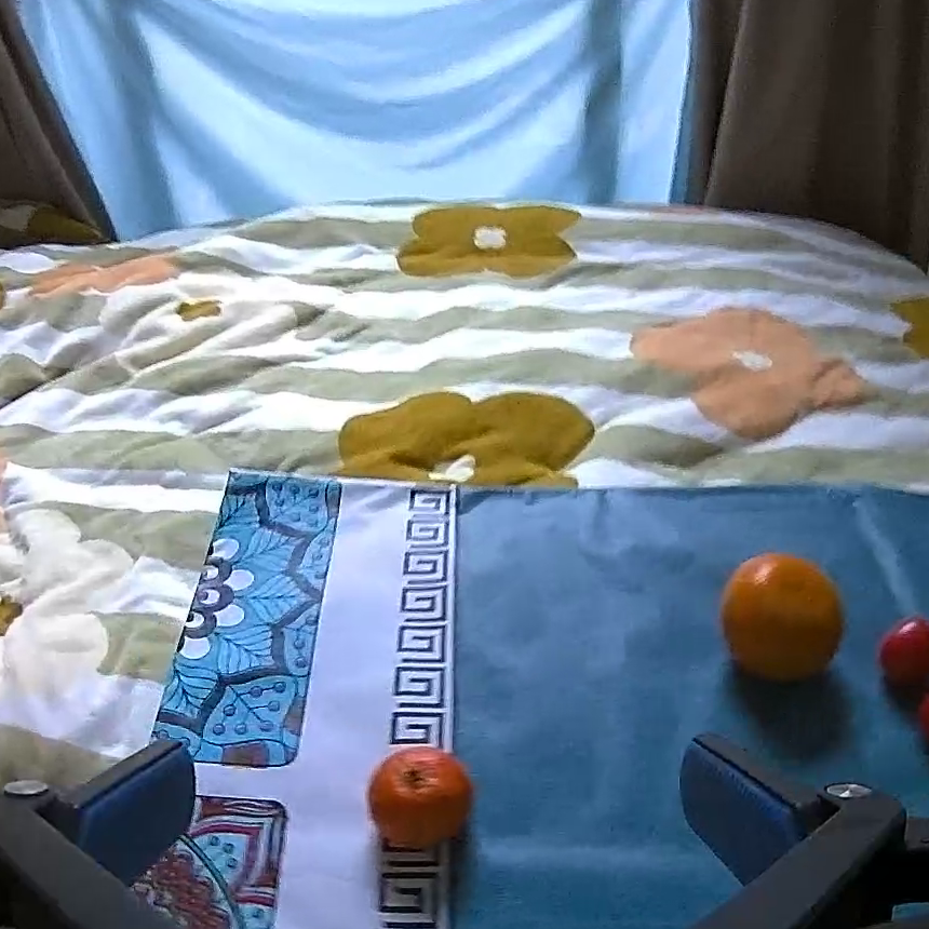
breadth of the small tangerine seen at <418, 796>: 0.04 m.
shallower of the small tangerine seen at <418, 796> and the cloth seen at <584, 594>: The small tangerine.
